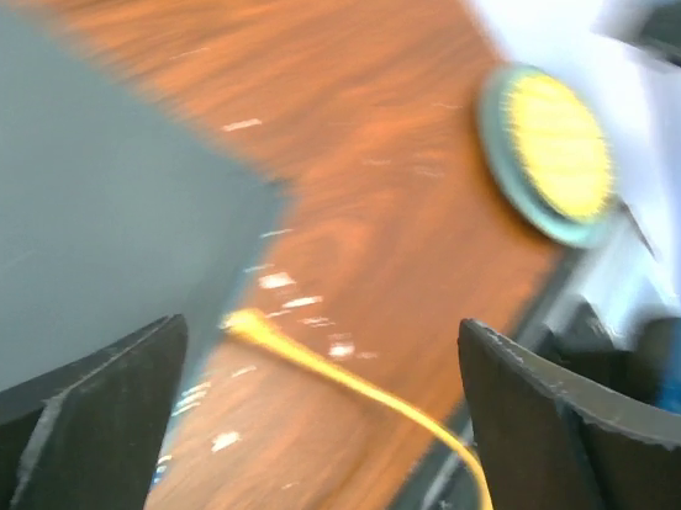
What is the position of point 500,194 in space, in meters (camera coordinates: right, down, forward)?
(0.168, -0.064, 0.502)

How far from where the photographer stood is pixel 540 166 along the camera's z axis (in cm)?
51.1

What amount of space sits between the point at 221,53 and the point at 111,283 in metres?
0.20

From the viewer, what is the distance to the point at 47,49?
0.811ft

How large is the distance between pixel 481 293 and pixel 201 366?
11.26 inches

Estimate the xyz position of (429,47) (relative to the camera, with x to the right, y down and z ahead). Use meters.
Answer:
(0.093, -0.216, 0.494)

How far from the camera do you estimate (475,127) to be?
50.5cm

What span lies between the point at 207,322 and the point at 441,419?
0.22 m

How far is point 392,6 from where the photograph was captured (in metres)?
0.48

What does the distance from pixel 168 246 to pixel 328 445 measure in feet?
0.58

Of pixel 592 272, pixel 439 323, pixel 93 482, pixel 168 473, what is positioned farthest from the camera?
pixel 592 272

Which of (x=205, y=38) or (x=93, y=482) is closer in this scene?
(x=93, y=482)

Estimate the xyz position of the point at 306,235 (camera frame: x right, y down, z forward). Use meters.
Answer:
(-0.025, -0.014, 0.361)

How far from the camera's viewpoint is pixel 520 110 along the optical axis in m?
0.51

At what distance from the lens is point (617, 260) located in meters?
0.60

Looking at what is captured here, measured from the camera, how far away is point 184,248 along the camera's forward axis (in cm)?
26.4

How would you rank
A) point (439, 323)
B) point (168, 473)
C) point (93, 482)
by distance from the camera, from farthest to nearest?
point (439, 323) → point (168, 473) → point (93, 482)

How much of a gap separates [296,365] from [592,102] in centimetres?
50.8

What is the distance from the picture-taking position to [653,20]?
0.18m

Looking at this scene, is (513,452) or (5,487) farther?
(513,452)

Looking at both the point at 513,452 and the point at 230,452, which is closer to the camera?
the point at 513,452

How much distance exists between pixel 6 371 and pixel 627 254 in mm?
663

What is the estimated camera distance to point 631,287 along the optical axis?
0.60 m
